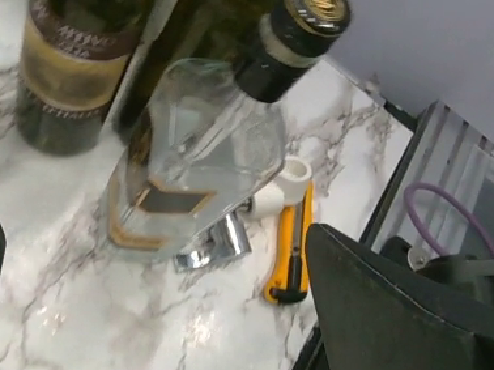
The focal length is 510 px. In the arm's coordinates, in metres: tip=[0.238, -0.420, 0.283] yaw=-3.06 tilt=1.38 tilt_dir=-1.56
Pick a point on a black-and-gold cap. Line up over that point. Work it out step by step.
Black-and-gold cap: at (312, 15)
Where the gripper would land: (48, 361)
Gap right in the picture ≈ 0.054 m
Gap up in the picture ≈ 0.087 m
Picture right, in the arm's axes = (cos(yaw), sin(yaw)) = (cos(-3.06), sin(-3.06)) = (-0.997, -0.082)
Picture up, in the arm's axes = (-sin(yaw), cos(yaw)) = (0.082, -0.997)
Move = gap right × picture right + gap up × picture up = 0.054 × (-0.997, -0.082) + 0.087 × (0.082, -0.997) = (-0.047, -0.091) m
Target = tip + move = (0.238, -0.420) + (-0.047, -0.091) = (0.191, -0.511) m
Length of the move = √((-0.047)² + (-0.091)²) = 0.102 m
Lined up already (within 0.02 m)? 0.102 ≥ 0.02, so no
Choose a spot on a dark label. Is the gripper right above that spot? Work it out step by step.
Dark label: at (72, 67)
Where the gripper would land: (48, 361)
Gap right in the picture ≈ -0.019 m, after correcting for the viewing angle (in raw pixels, the point is right of the landing spot)
Gap up in the picture ≈ 0.152 m
Picture right, in the arm's axes = (cos(yaw), sin(yaw)) = (cos(-3.06), sin(-3.06)) = (-0.997, -0.082)
Picture up, in the arm's axes = (-sin(yaw), cos(yaw)) = (0.082, -0.997)
Move = gap right × picture right + gap up × picture up = -0.019 × (-0.997, -0.082) + 0.152 × (0.082, -0.997) = (0.031, -0.150) m
Target = tip + move = (0.238, -0.420) + (0.031, -0.150) = (0.269, -0.570) m
Length of the move = √(0.031² + (-0.150)²) = 0.153 m
Lined up (within 0.02 m)? 0.153 ≥ 0.02, so no
